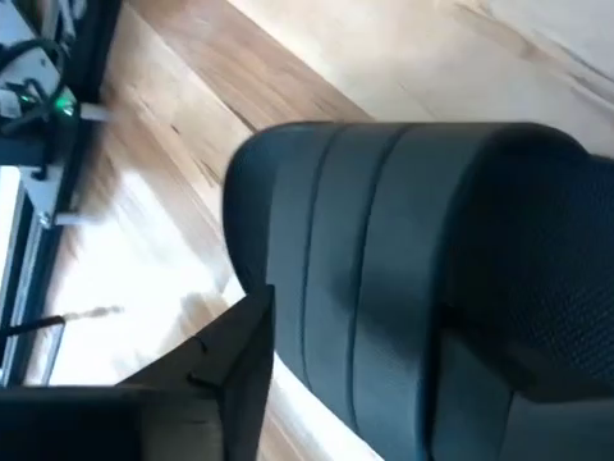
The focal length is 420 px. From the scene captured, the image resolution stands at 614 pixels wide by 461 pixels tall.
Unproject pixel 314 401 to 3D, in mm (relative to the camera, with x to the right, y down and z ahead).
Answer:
(3, 81, 195)

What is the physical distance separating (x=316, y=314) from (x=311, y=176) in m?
0.036

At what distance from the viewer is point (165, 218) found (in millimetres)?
272

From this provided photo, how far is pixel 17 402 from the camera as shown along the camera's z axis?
3.4 centimetres

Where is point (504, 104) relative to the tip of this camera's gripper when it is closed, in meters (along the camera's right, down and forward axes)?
(0.053, -0.060, 0.021)

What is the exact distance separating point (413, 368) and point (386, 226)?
3.1 cm

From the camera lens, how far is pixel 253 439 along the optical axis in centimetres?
8.0

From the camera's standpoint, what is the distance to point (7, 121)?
12.32 inches

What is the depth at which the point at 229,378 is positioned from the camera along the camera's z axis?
6.0 centimetres

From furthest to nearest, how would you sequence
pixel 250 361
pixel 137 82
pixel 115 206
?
pixel 115 206 > pixel 137 82 > pixel 250 361

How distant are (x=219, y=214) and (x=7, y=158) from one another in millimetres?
215

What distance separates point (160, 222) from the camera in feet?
0.906

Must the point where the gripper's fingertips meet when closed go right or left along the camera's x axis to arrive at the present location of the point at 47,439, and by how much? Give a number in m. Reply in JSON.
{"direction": "left", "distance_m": 0.033}

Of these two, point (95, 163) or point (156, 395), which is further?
point (95, 163)

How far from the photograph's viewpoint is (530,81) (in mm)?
126

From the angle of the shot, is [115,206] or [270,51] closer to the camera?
[270,51]

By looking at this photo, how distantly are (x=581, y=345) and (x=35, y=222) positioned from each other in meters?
0.453

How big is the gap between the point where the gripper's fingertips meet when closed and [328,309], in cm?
0.6

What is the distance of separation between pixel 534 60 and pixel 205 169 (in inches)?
6.75

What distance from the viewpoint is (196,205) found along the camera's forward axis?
24.7cm

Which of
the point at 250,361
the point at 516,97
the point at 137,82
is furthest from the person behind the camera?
the point at 137,82

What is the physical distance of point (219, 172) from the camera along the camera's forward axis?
23.1 centimetres

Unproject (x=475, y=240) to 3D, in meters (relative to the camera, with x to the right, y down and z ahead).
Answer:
(0.045, 0.003, 0.111)

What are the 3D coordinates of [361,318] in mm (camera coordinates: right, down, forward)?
(13, 20, 95)

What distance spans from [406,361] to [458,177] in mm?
39

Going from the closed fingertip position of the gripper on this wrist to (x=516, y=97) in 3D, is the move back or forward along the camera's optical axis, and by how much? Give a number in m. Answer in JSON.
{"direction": "forward", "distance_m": 0.019}

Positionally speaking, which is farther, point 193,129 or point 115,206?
point 115,206
